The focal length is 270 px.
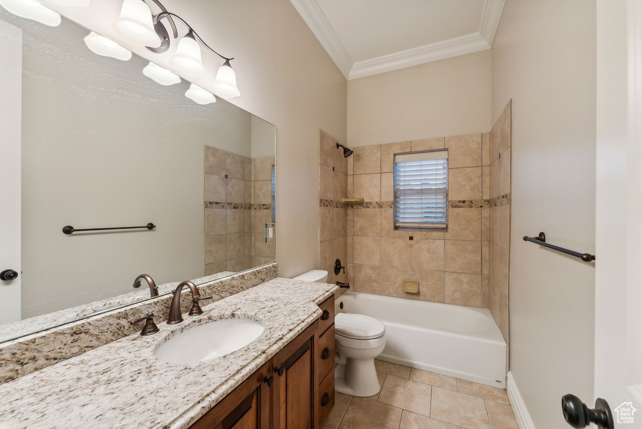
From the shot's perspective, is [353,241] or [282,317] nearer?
[282,317]

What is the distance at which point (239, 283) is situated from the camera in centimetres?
146

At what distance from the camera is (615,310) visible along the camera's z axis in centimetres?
45

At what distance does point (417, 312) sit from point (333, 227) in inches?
46.5

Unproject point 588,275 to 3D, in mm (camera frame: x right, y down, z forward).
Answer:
(915, 209, 910)

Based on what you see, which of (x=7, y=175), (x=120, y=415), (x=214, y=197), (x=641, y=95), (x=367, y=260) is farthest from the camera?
(x=367, y=260)

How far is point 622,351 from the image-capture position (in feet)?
1.41

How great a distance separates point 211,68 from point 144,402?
1404 mm

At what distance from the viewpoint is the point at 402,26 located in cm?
234

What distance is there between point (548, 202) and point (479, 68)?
75.1 inches

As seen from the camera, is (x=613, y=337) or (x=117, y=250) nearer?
(x=613, y=337)

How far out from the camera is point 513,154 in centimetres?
176

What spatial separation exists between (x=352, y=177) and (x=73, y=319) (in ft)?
8.54

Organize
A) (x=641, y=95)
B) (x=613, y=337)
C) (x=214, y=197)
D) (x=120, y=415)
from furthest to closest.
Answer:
(x=214, y=197) > (x=120, y=415) > (x=613, y=337) > (x=641, y=95)

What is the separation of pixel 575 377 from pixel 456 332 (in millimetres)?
1164

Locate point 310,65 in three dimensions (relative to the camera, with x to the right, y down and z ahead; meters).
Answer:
(-0.09, -1.27, 2.27)

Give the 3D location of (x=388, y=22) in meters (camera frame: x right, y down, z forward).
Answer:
(0.58, -1.65, 2.29)

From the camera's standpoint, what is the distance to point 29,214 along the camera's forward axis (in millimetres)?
755

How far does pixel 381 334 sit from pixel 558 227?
1.22m

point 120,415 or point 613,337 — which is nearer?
point 613,337

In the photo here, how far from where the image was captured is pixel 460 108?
260 centimetres

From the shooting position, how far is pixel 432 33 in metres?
2.44

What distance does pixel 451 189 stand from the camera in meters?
2.64
